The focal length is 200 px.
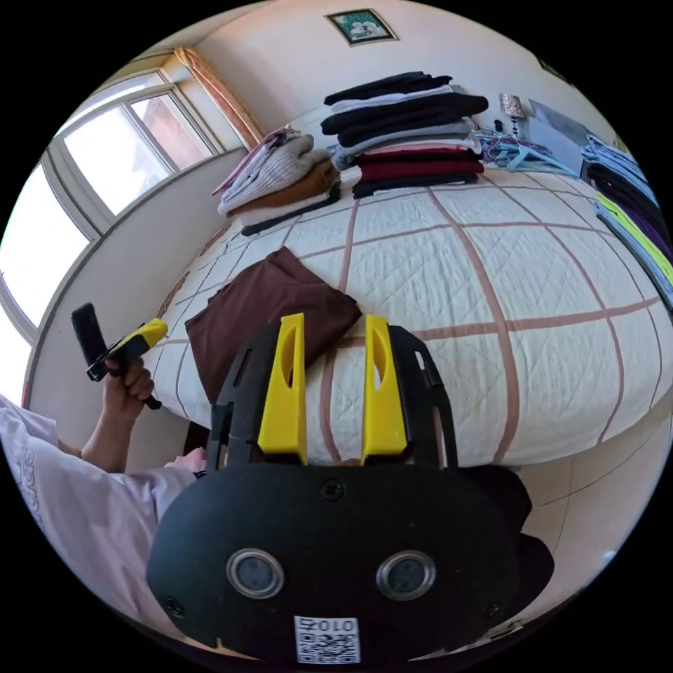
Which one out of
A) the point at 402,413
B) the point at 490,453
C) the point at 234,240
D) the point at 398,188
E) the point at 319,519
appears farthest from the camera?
the point at 234,240

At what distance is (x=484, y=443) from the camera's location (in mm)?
134

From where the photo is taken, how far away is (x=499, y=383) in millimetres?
137

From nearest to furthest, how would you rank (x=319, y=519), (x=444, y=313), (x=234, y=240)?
(x=319, y=519) → (x=444, y=313) → (x=234, y=240)

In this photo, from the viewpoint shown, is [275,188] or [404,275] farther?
[275,188]

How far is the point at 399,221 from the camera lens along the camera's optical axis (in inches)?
12.25

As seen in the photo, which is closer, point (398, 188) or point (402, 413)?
point (402, 413)

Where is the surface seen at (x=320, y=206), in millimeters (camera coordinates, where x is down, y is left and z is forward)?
(-396, 51, 487)

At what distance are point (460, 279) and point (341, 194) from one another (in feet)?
1.658

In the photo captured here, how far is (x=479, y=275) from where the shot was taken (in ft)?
0.625

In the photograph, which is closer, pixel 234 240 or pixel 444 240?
pixel 444 240

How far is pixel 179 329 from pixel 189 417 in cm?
26.1

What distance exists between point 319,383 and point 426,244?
0.241 m

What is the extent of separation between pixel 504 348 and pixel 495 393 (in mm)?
45

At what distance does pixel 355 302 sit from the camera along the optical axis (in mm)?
233

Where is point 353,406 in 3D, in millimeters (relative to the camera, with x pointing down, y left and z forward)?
(60, -15, 183)

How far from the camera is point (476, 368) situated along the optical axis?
0.499ft

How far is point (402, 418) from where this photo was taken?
0.067 meters

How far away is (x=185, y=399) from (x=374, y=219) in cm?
53.3

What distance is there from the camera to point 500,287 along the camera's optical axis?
173 millimetres

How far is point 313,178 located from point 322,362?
512 millimetres

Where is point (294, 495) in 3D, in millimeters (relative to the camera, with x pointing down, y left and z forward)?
(40, 11, 43)

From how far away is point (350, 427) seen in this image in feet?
0.587
